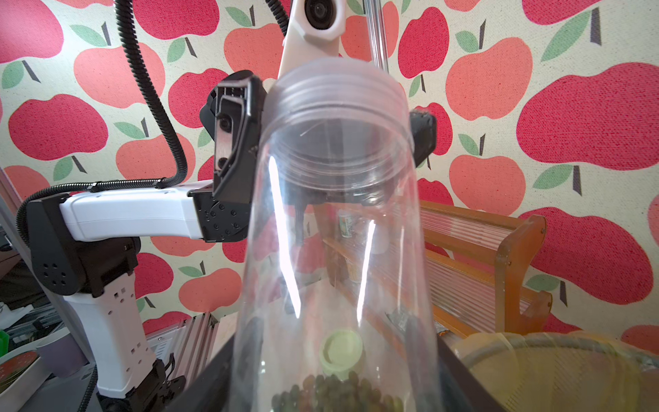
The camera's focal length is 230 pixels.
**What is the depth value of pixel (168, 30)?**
58.4cm.

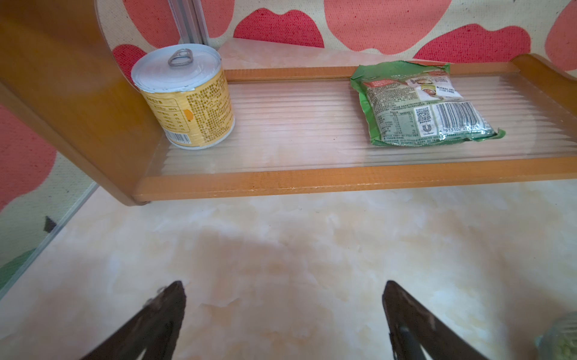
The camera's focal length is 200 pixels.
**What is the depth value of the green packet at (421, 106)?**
20.1cm.

